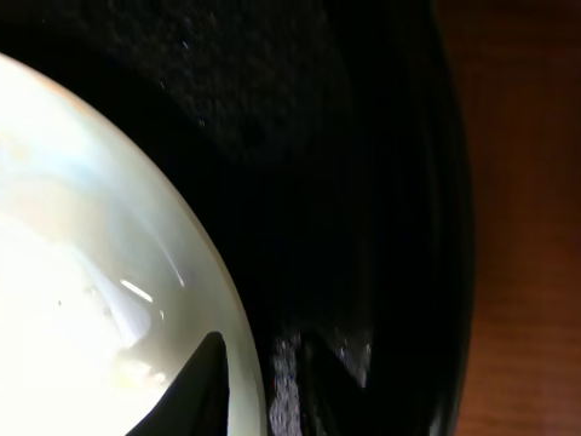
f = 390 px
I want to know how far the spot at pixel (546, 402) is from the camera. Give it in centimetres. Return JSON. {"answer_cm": 12.5}
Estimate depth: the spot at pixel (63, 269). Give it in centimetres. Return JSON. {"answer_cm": 9.3}
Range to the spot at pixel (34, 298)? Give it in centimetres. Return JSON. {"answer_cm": 9.3}
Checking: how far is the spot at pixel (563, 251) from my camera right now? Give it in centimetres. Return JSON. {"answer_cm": 12.1}
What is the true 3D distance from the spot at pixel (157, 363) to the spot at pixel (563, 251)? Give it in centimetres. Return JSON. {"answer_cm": 11.8}
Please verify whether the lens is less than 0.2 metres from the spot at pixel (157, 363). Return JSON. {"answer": true}
